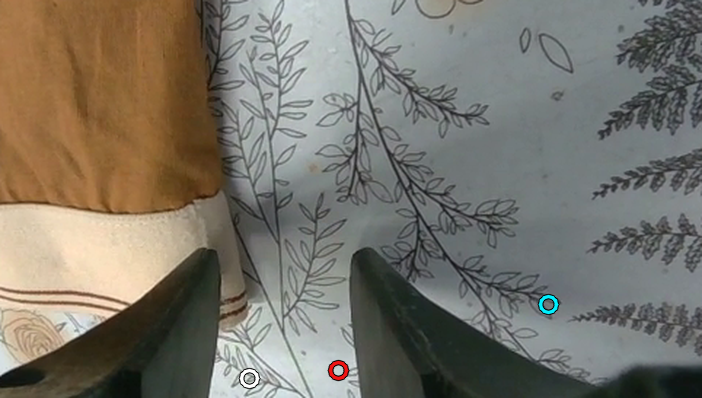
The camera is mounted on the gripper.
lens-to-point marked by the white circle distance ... 7.0 inches.
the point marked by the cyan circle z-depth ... 5.8 inches.
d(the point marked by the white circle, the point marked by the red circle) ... 1.1 inches.
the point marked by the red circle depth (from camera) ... 6.7 inches.
